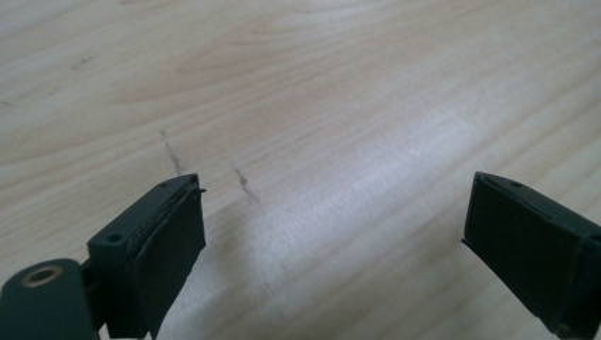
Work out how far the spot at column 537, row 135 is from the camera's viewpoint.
12.3cm
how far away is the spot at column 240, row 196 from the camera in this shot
11.9cm
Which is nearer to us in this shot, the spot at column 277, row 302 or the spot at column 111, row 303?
the spot at column 111, row 303
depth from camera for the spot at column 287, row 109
13.2cm
